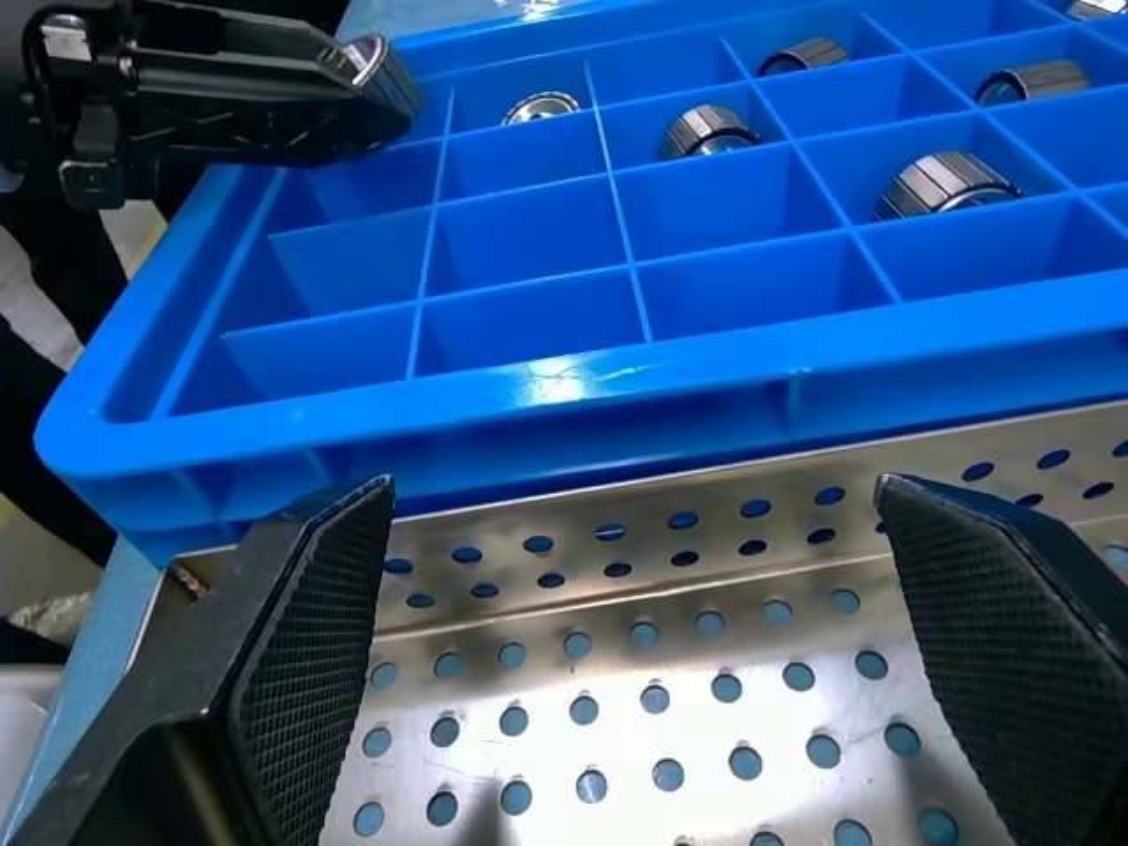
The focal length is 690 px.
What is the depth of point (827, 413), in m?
0.132
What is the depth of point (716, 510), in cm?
14.0
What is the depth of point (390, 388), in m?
0.132
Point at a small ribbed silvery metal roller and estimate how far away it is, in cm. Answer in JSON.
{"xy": [816, 51], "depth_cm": 25.8}
